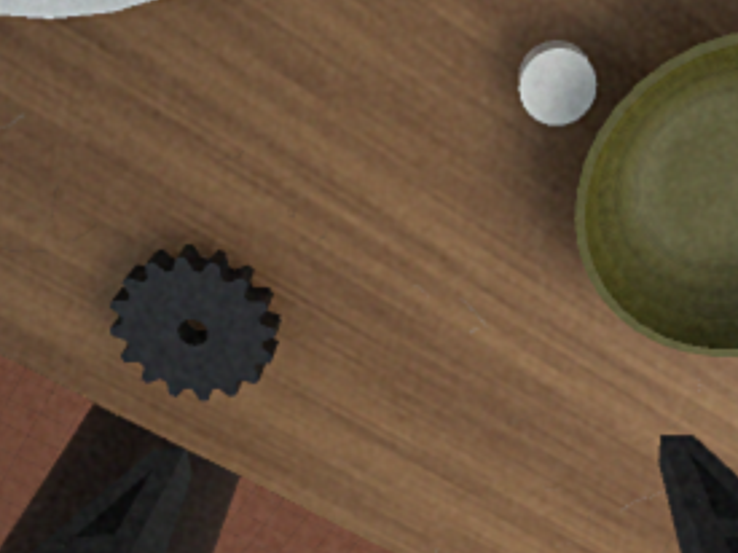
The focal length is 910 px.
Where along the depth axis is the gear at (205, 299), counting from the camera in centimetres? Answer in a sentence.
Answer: The distance between the lens and the gear at (205, 299) is 32.1 cm.
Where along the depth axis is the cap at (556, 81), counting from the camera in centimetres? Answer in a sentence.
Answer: The distance between the lens and the cap at (556, 81) is 27.4 cm.
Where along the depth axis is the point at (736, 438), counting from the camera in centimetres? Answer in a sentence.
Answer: The distance between the lens and the point at (736, 438) is 33.7 cm.
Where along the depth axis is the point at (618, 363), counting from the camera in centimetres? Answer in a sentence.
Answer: The distance between the lens and the point at (618, 363) is 32.8 cm.
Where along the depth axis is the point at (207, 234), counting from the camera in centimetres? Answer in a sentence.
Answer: The distance between the lens and the point at (207, 234) is 32.2 cm.
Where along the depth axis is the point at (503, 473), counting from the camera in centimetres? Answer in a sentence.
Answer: The distance between the lens and the point at (503, 473) is 35.5 cm.
